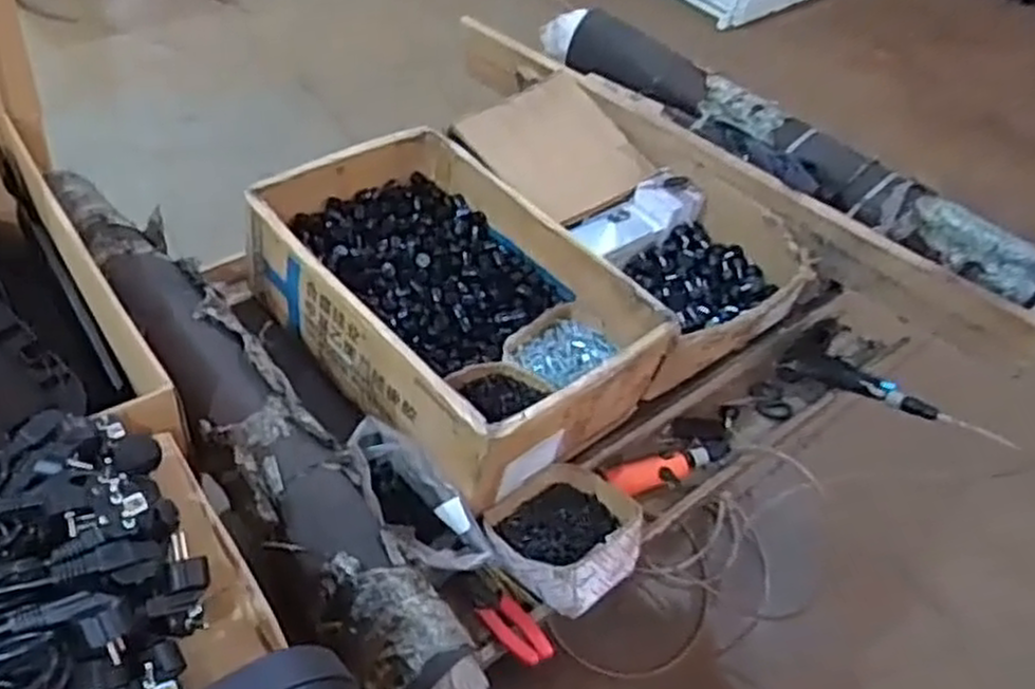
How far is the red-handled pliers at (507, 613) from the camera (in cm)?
96.6
